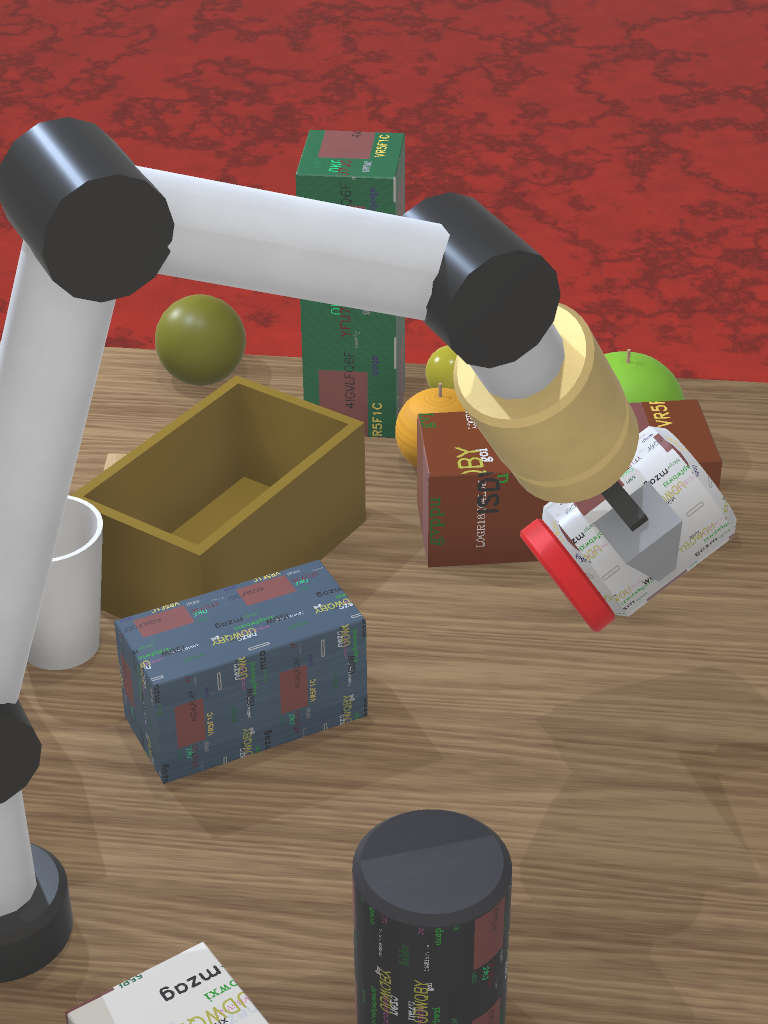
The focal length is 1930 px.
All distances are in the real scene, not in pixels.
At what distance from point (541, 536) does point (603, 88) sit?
308.2 cm

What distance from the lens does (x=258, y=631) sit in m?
1.08

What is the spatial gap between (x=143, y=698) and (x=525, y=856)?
0.750ft

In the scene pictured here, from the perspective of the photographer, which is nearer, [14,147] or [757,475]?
[14,147]

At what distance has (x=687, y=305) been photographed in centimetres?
323.7

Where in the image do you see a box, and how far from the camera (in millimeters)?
[242,669], 1066 millimeters

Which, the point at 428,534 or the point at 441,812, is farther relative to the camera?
the point at 428,534

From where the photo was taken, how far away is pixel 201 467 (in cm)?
127.8

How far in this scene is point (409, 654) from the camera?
3.862ft

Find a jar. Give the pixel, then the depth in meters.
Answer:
(594, 558), 1.015 meters

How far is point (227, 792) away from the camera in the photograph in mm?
1081

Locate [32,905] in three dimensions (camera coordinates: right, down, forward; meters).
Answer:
(-0.177, 0.198, 0.967)

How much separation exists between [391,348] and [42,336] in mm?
547

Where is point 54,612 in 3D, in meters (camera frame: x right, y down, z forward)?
(-0.194, 0.059, 1.134)

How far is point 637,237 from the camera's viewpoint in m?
3.43

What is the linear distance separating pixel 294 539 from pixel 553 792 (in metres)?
0.25

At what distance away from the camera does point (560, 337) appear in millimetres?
894

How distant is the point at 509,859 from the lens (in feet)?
2.93

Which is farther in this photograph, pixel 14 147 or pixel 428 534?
pixel 428 534
